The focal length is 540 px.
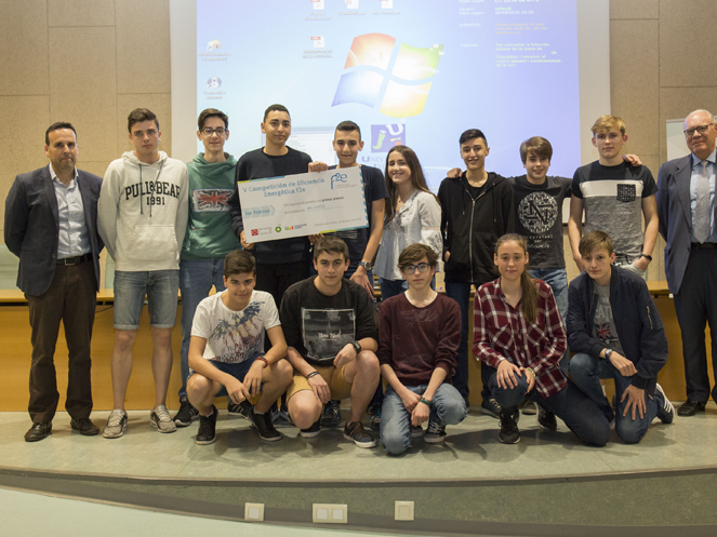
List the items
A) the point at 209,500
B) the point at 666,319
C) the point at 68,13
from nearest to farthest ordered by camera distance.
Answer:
the point at 209,500 → the point at 666,319 → the point at 68,13

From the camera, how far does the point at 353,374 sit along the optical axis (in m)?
2.58

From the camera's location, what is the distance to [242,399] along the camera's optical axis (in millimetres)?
2465

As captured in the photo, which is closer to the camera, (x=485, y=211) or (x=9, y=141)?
(x=485, y=211)

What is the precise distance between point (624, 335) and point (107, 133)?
4.67 metres

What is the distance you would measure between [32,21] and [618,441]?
5791 millimetres

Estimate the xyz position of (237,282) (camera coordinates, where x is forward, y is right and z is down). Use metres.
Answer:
(2.58, -0.57, 0.07)

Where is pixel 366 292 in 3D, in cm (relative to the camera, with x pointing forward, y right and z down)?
(274, 4, 12)

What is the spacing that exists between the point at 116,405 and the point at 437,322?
5.66ft

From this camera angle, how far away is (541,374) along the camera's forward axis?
2.53 m

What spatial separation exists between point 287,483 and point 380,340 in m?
0.83

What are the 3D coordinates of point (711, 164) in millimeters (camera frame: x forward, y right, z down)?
(2942, 1960, -577)

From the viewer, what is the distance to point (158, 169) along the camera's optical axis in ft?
9.56

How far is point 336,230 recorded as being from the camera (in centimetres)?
301

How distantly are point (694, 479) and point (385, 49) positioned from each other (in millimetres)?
3951

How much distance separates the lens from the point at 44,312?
278 cm

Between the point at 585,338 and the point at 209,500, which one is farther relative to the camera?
the point at 585,338

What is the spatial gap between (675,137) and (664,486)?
3.52 metres

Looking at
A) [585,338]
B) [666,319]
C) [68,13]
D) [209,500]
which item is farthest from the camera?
[68,13]

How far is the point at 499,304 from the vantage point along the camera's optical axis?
102 inches

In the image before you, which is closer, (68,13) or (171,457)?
(171,457)

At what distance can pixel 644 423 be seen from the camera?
8.19ft

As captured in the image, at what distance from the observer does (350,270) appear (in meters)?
3.05
